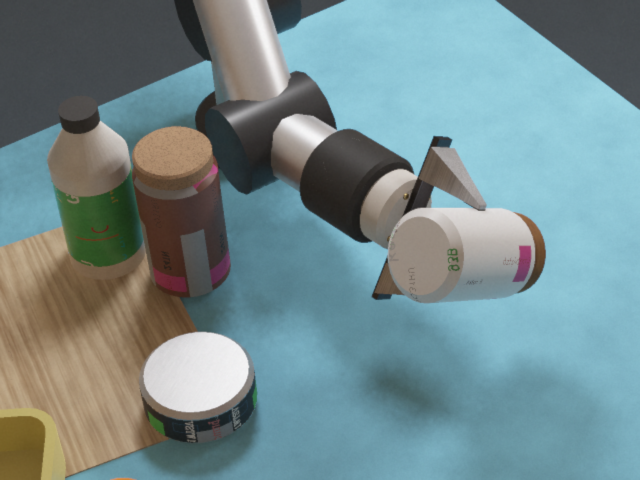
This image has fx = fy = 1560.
Judging by eye, the can at pixel x=198, y=387 is 113 cm from the camera.
The can at pixel x=198, y=387 lies at a distance from the bottle at pixel x=95, y=193 of about 18 cm.
Of pixel x=176, y=279 and the jar at pixel x=465, y=254, the one with the larger depth is pixel x=176, y=279.
Depth comparison of pixel x=78, y=23 and the bottle at pixel x=95, y=193: the farther is pixel x=78, y=23.
As the crow flies, pixel x=457, y=185 to the jar at pixel x=465, y=254 is 7 cm.
Looking through the camera, pixel x=302, y=77 is about 122 cm away.
